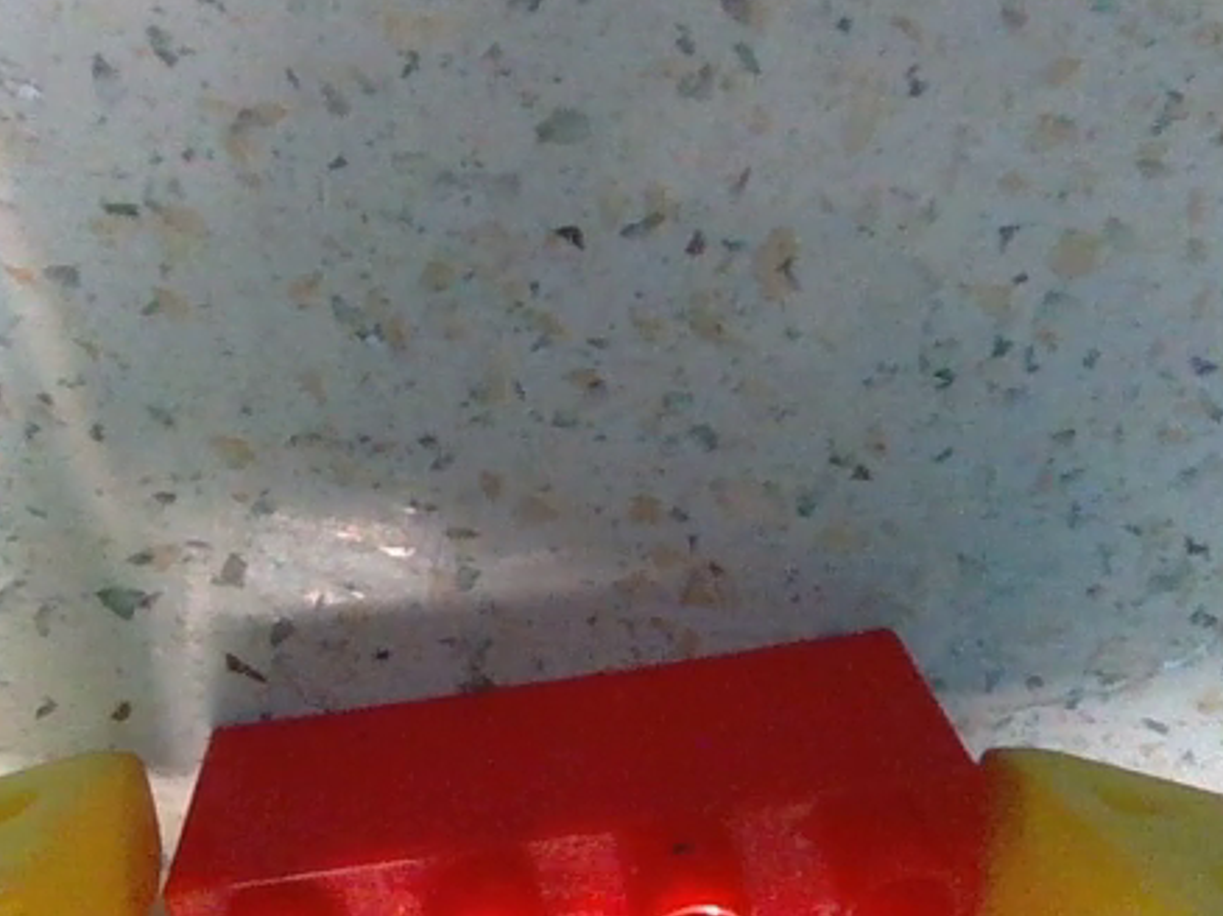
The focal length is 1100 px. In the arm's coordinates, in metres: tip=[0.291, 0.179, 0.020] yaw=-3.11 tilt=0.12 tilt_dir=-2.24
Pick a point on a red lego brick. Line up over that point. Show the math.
Red lego brick: at (710, 858)
Spot straight below the gripper: (559, 808)
Error right in the image ≈ 0.011 m
Error up in the image ≈ 0.002 m
Image right, in the arm's axes = (cos(yaw), sin(yaw)) = (cos(-3.11), sin(-3.11)) = (-1.000, -0.032)
Image up, in the arm's axes = (-sin(yaw), cos(yaw)) = (0.032, -1.000)
Move = error right * image right + error up * image up = 0.011 * (-1.000, -0.032) + 0.002 * (0.032, -1.000) = (-0.011, -0.002) m
Target = tip + move = (0.291, 0.179) + (-0.011, -0.002) = (0.280, 0.177) m
Length of the move = sqrt((-0.011)^2 + (-0.002)^2) = 0.011 m
Lined up already (within 0.02 m)? 0.011 < 0.02, so yes
